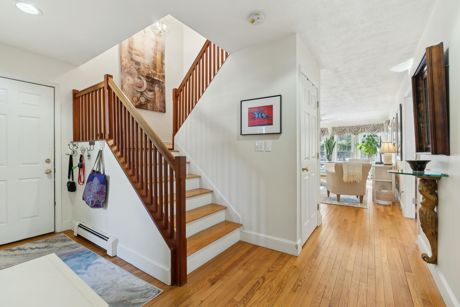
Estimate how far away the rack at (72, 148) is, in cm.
288.6
